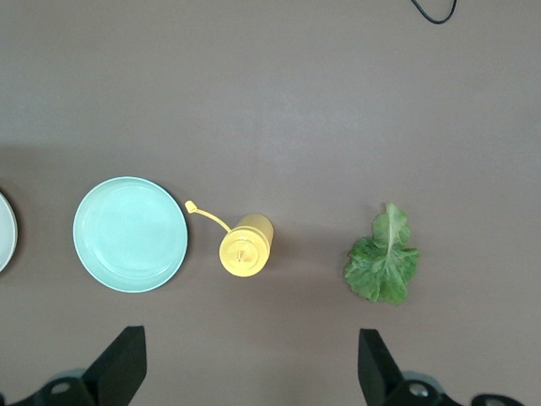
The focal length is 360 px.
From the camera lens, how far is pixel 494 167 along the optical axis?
582 mm

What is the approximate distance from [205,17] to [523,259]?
2.178 ft

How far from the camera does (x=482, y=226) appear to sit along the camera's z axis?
592 mm

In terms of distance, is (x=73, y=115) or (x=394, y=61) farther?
(x=73, y=115)

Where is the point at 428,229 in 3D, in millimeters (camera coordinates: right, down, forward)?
(264, 44, 600)

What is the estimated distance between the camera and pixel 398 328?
24.42 inches

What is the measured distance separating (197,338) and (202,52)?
49.7cm

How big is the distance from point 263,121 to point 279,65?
9.5 cm

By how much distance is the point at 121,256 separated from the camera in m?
0.64

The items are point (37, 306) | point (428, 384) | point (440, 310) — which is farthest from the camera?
point (37, 306)

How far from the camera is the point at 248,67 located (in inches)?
23.57

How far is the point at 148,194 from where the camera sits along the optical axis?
2.043ft

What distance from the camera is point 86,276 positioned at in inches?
25.84

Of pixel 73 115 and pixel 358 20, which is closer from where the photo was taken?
pixel 358 20

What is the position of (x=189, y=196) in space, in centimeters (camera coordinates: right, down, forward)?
(-13.8, -1.1, 62.7)

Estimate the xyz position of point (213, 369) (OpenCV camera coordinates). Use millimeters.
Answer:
(-103, 302, 654)

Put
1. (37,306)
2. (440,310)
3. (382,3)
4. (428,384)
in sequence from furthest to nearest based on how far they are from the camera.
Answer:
(37,306) → (440,310) → (382,3) → (428,384)

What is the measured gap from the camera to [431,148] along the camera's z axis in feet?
1.93

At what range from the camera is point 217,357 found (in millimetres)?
651

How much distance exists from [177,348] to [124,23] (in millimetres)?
569

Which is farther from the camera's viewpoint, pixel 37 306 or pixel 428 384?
pixel 37 306

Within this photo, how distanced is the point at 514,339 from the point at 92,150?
798 millimetres

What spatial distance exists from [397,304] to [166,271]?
40.0cm
